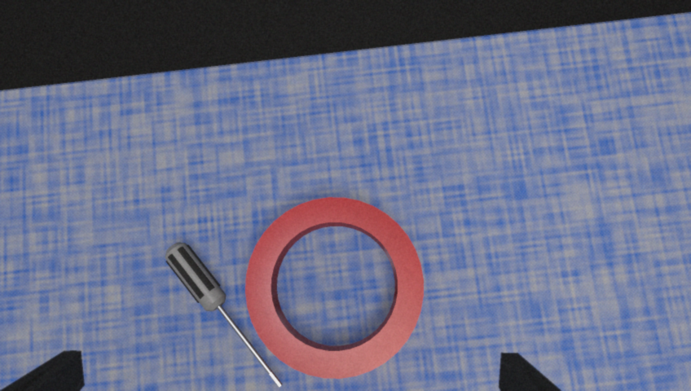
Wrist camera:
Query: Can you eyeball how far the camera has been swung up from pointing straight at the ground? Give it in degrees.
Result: 10°
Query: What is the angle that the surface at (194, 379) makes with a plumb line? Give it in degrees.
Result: 90°
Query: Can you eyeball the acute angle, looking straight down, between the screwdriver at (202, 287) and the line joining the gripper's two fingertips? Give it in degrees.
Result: 50°
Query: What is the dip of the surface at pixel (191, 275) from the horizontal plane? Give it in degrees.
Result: 7°
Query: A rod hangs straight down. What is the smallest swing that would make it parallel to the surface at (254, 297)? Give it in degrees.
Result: 90°
